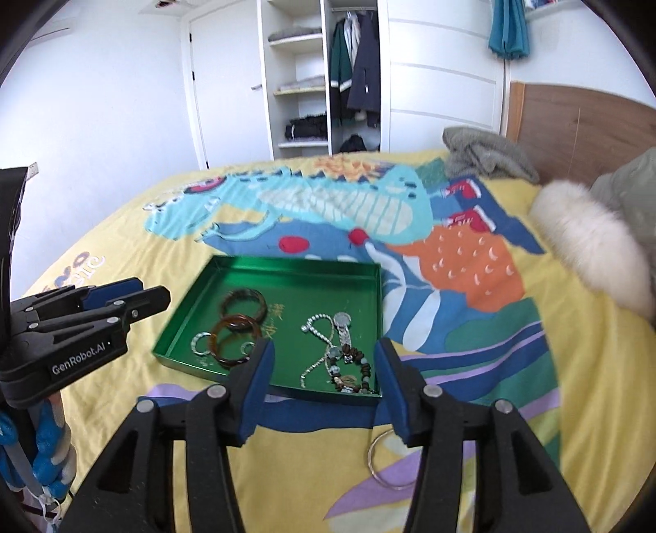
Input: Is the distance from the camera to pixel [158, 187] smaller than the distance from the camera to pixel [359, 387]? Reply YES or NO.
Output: NO
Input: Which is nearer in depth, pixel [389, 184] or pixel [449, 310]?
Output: pixel [449, 310]
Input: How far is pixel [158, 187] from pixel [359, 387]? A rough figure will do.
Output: roughly 132 centimetres
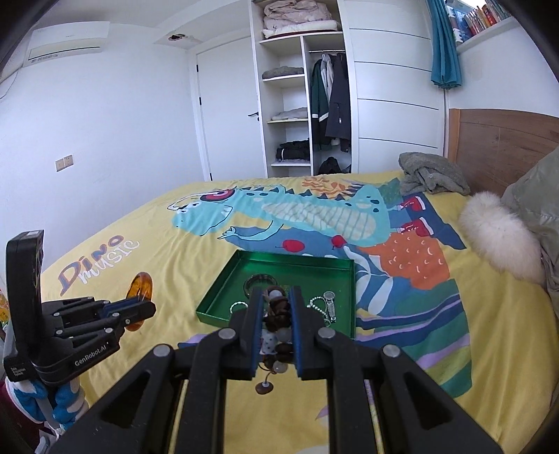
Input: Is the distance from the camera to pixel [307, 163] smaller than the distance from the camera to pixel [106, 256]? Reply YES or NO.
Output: NO
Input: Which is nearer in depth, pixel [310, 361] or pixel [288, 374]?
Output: pixel [310, 361]
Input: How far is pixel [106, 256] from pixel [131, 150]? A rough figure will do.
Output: roughly 151 centimetres
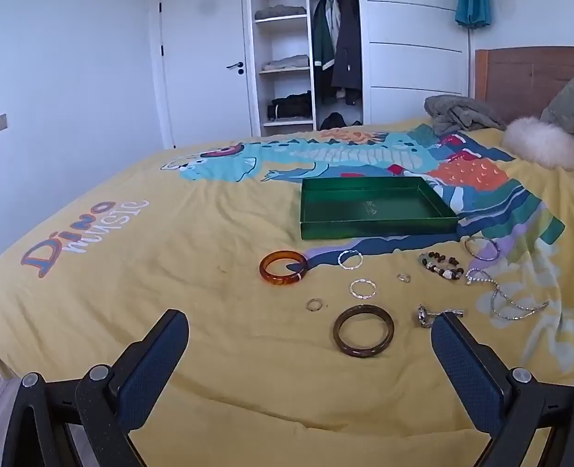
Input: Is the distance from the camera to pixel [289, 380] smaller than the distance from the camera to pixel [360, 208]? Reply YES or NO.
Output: YES
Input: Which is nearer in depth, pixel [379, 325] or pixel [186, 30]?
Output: pixel [379, 325]
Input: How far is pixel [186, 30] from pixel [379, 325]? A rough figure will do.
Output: roughly 277 centimetres
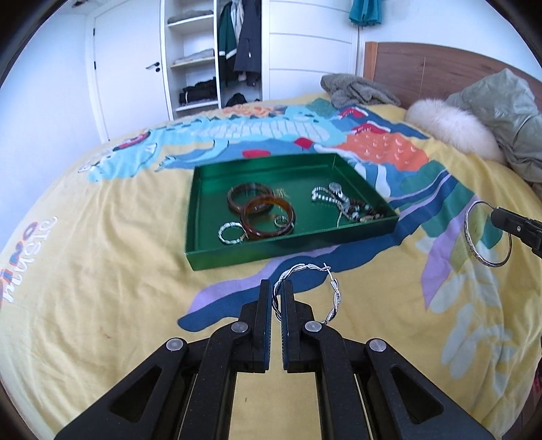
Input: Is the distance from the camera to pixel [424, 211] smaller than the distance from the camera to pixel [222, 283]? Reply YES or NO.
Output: NO
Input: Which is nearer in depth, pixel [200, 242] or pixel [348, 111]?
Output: pixel [200, 242]
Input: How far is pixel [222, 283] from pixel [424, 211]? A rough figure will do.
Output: roughly 36 centimetres
